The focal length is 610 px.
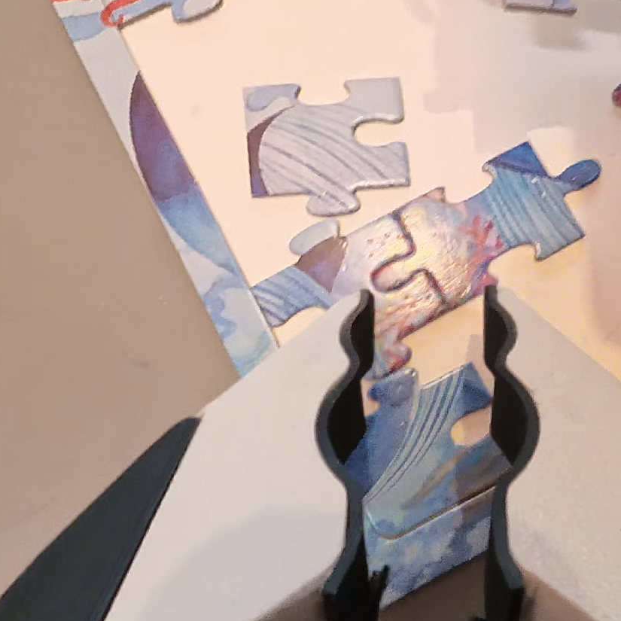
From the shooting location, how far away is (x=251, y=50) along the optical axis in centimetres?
19.7

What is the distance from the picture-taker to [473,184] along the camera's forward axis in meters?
0.180

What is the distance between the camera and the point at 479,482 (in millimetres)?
163

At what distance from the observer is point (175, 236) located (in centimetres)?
18.9

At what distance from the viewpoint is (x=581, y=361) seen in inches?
3.87

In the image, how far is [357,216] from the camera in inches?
7.24

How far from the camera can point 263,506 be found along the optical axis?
7.9cm
